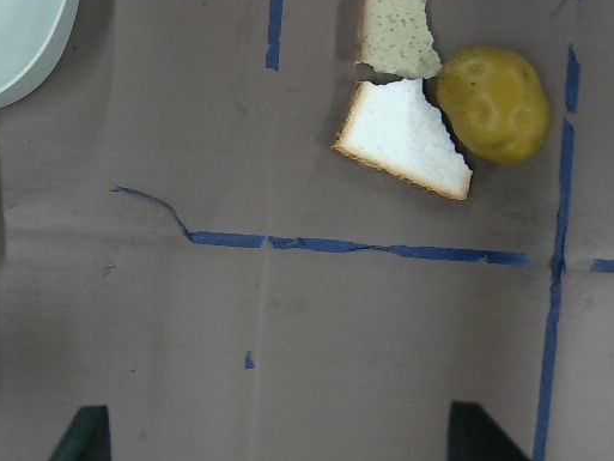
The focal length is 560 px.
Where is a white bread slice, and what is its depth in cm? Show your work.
Location: (394, 132)
Endpoints: (397, 176), (427, 101)
Apparent size = √((427 − 397)² + (176 − 101)²) = 81 px
Real size ≈ 6.0 cm
Distance from the camera = focal length × real size / apparent size = 560 × 6.0 / 81 = 41.5 cm
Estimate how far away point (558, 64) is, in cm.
43.5
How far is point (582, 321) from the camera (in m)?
0.444
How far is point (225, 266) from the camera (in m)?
0.439
